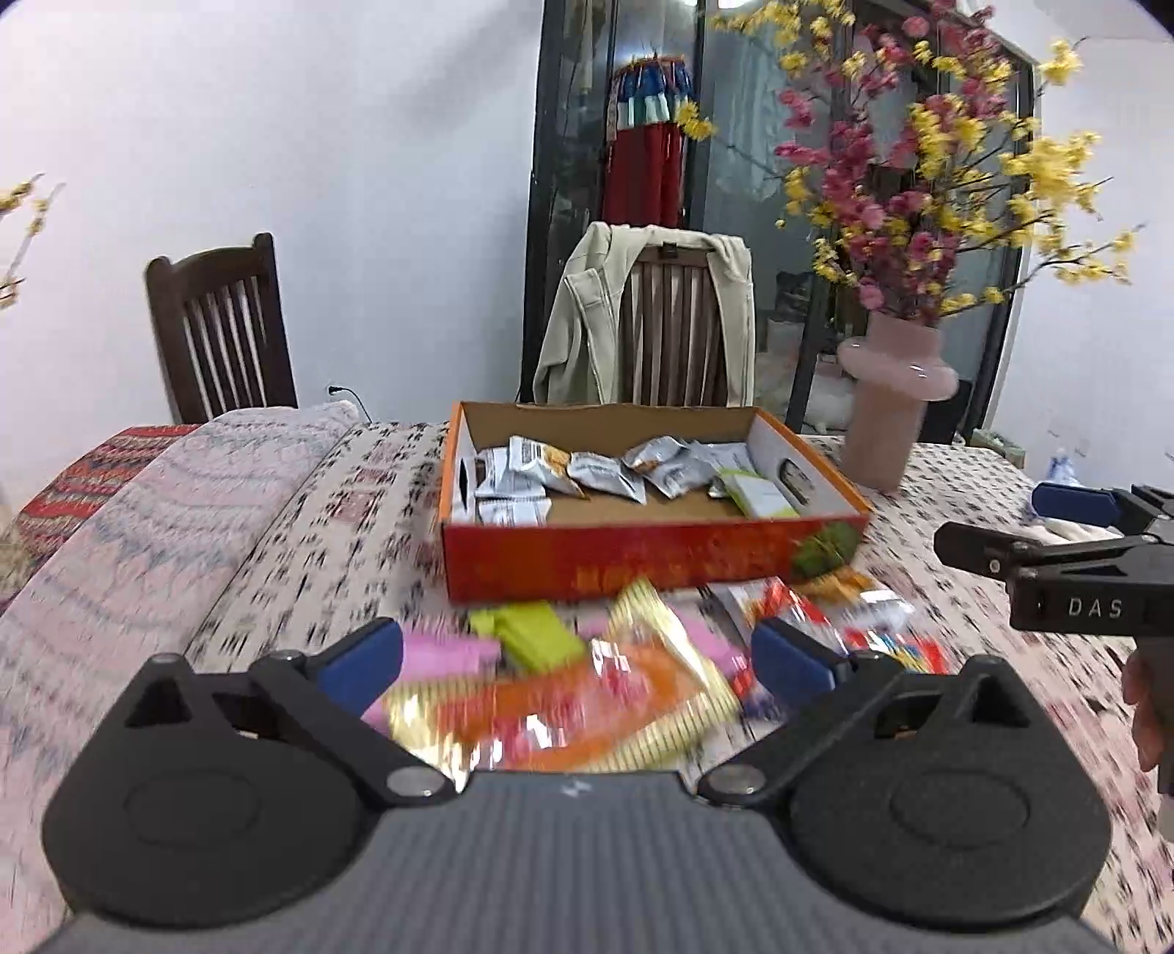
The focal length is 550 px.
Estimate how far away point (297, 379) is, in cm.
121.2
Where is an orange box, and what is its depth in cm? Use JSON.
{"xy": [596, 544], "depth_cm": 34.4}
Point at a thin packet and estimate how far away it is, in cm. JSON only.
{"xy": [596, 472], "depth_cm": 49.4}
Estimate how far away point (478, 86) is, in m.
1.387
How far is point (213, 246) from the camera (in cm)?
75.0
